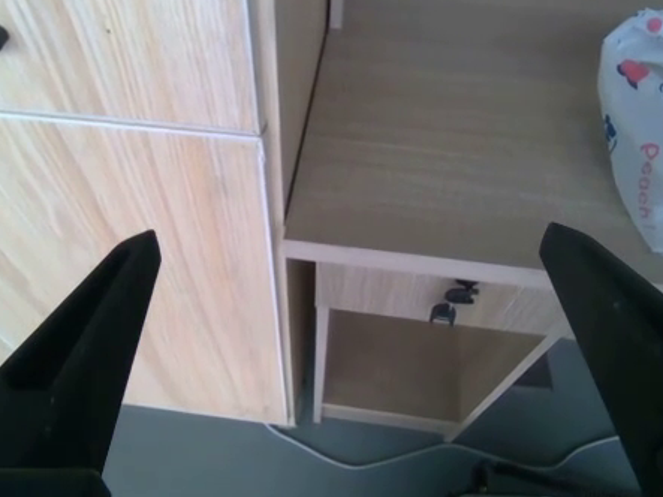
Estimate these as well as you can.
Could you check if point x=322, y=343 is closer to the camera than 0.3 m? No
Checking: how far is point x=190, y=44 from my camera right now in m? Approximately 0.287 m
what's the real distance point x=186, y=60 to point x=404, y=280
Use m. Approximately 0.274 m
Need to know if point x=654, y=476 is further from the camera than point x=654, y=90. No
